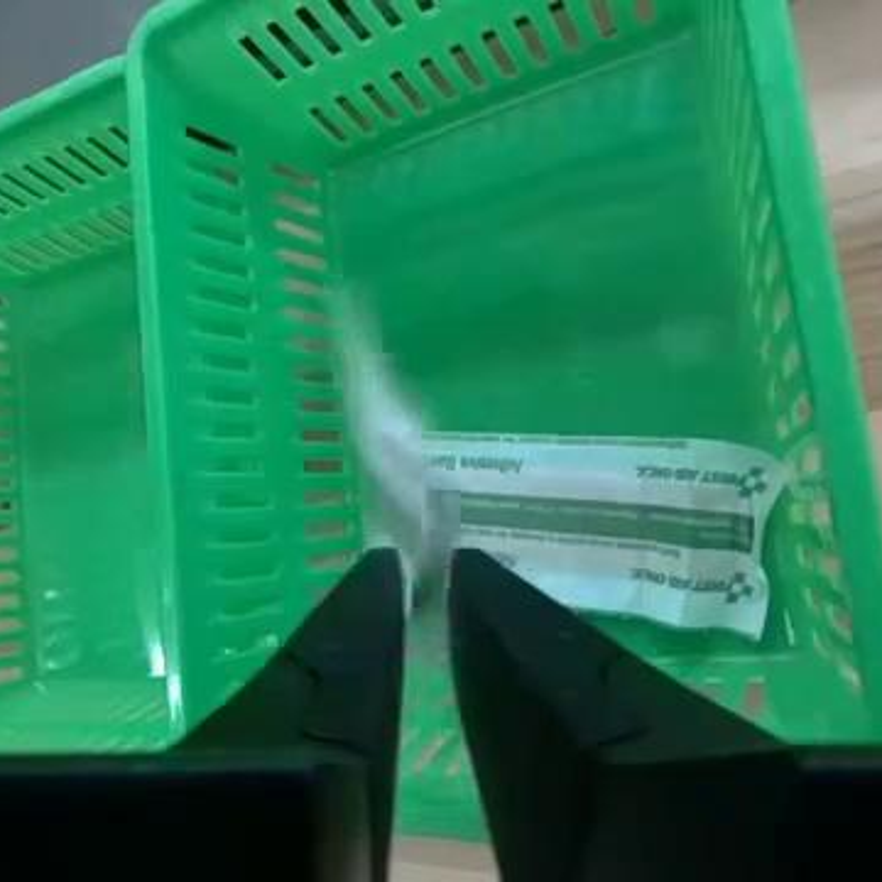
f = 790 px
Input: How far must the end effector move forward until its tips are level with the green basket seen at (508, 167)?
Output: Approx. 9.0 centimeters.
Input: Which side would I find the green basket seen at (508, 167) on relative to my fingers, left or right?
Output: Right.
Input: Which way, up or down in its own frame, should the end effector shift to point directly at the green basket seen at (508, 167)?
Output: Up.
